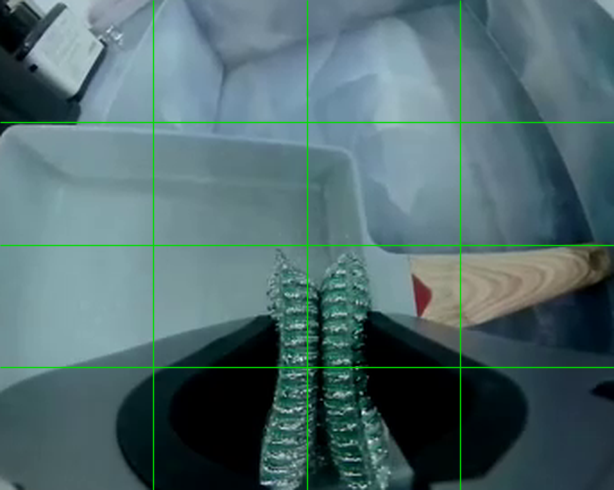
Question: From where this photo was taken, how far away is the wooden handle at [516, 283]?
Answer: 0.118 m

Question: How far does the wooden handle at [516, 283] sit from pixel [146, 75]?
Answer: 0.299 m

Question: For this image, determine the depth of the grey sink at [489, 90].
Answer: 0.200 m

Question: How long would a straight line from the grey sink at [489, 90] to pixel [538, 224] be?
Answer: 0.136 m

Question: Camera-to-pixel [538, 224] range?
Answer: 0.171 m

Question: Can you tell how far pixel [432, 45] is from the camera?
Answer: 0.227 m

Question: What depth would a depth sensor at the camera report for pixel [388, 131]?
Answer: 0.225 m

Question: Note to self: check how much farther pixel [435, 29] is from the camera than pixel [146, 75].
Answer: 0.049 m

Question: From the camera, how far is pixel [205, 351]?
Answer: 0.072 m

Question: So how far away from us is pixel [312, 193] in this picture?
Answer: 0.156 m

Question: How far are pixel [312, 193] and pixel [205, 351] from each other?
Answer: 0.107 m

